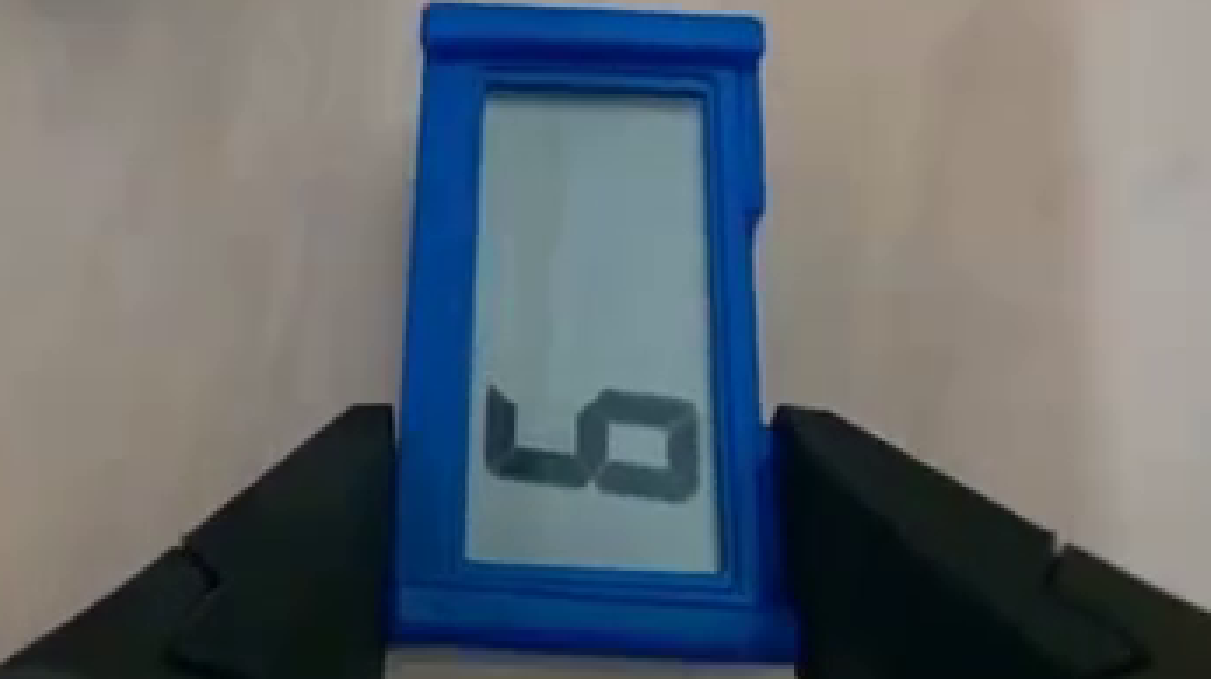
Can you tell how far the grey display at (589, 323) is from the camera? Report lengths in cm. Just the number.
10.2

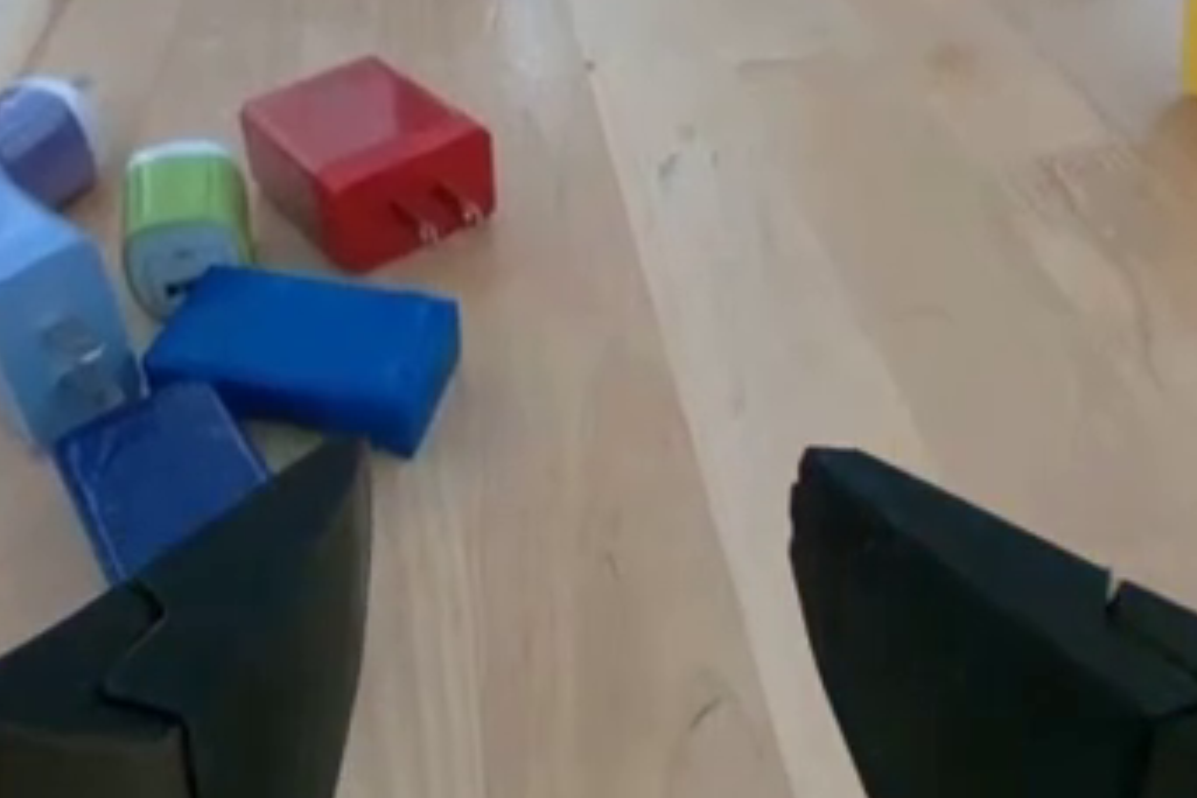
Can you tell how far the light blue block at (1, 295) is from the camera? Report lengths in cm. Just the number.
22.3

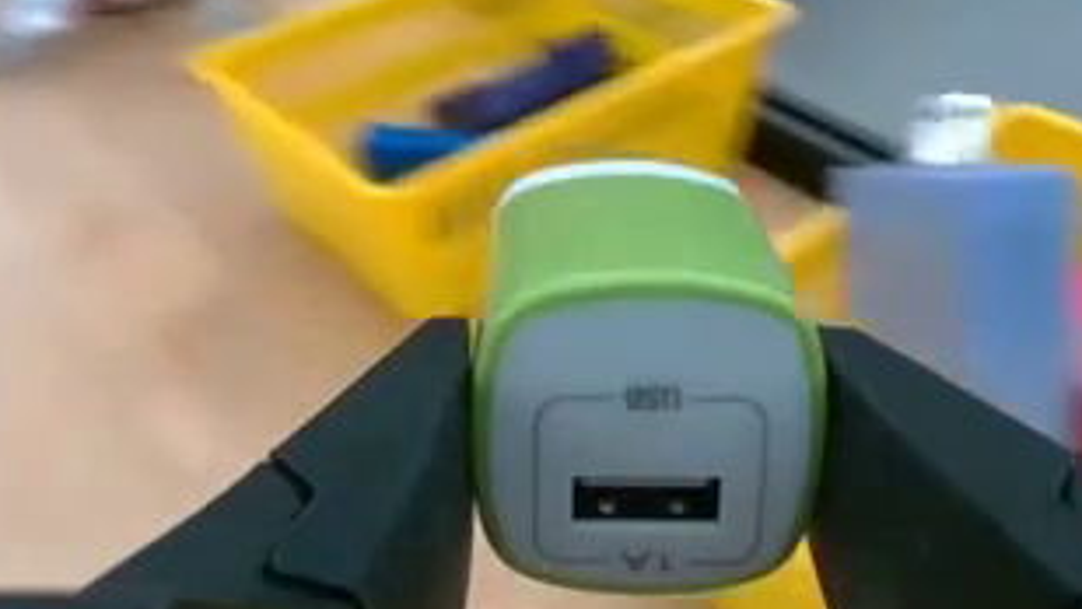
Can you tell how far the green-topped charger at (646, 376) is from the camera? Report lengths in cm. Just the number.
9.1

